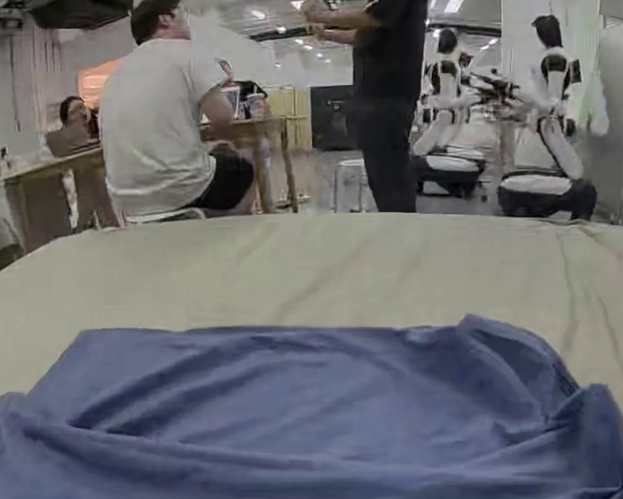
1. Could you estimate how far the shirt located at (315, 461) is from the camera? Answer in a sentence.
The camera is 27.7 cm from the shirt located at (315, 461).
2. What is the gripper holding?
No gripper is visible in the photo, so nothing can be seen being held.
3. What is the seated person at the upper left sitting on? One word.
Chair
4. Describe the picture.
A blue piece of clothing or fabric lies on a cream-covered surface, with people and two black-and-white robots in a workshop-like room behind it.
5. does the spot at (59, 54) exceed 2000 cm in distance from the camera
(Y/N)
N
